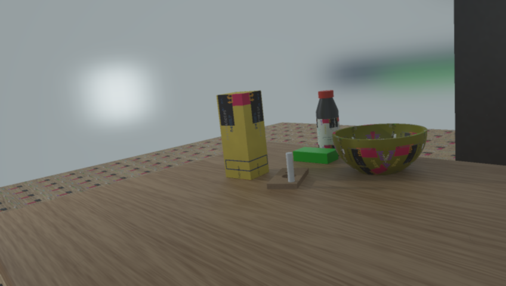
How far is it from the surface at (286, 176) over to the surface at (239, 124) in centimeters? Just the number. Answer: 11.7
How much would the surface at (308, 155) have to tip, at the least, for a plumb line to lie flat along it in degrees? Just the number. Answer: 1
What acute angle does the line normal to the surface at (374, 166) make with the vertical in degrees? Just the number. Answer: 49
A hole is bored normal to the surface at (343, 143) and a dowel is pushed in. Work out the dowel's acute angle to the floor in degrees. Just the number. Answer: 5
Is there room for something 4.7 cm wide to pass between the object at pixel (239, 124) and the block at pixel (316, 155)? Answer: yes
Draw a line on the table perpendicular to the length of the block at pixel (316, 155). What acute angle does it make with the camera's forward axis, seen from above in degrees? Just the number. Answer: 42
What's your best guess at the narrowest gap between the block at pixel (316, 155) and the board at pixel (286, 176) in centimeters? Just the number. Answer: 6.0
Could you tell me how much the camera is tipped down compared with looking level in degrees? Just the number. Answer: 10
